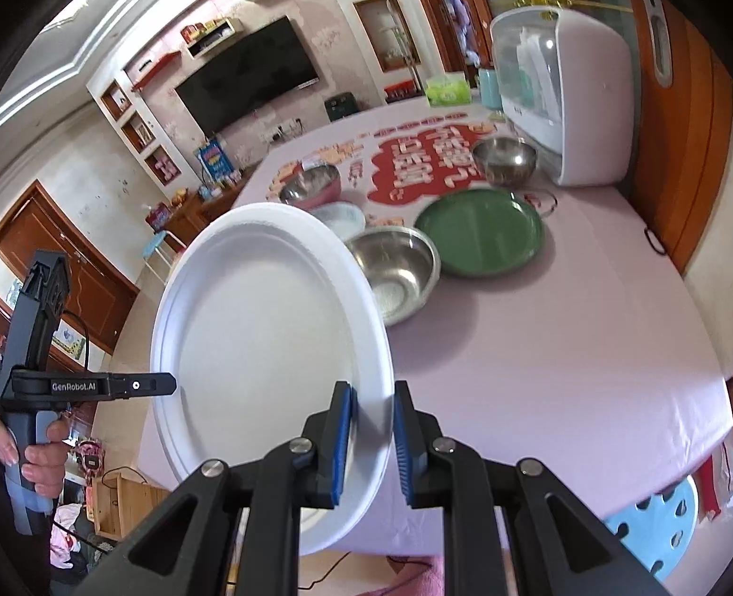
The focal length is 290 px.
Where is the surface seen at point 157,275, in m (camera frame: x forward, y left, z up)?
(2.470, 2.207, 0.274)

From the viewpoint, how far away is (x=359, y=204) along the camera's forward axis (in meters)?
0.511

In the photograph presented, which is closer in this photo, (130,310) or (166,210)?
(166,210)

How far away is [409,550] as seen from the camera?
178 millimetres

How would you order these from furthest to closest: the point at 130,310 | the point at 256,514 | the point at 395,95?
the point at 130,310, the point at 395,95, the point at 256,514

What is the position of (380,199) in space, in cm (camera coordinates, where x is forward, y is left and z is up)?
(49.7, -2.4, 17.6)

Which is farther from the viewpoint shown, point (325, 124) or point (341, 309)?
point (325, 124)

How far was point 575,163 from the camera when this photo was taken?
305mm

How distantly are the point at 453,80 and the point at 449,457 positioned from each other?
966 mm

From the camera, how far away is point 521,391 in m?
0.233

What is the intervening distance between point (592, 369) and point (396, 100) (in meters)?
1.936

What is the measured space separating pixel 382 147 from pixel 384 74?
1.583m

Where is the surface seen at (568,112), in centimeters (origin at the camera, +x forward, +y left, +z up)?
(24.8, -26.1, 24.7)

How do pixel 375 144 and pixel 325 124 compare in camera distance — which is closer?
pixel 375 144

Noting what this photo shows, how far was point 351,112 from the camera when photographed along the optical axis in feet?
5.727

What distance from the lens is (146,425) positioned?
14.85 inches

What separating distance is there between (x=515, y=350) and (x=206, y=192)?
8.953 feet

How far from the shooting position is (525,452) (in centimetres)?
19.8

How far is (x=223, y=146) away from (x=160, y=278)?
1509 mm

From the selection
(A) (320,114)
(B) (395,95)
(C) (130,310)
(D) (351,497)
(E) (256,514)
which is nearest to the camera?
(E) (256,514)

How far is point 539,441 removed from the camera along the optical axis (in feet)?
0.654

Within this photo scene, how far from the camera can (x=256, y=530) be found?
0.041 m

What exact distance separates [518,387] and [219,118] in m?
2.677
